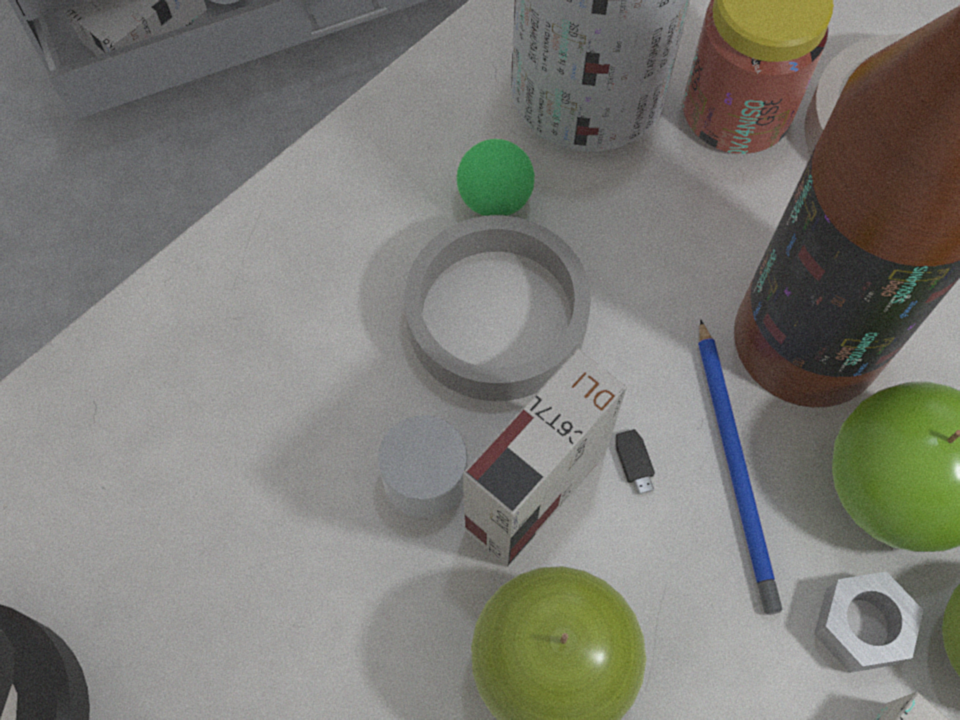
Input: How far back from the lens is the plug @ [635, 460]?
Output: The depth is 55.9 centimetres.
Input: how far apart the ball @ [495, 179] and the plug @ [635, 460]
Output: Close to 15.5 centimetres.
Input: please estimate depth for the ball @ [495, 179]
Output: I'd say 58.3 centimetres.
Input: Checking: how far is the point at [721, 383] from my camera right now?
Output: Roughly 57.1 centimetres.
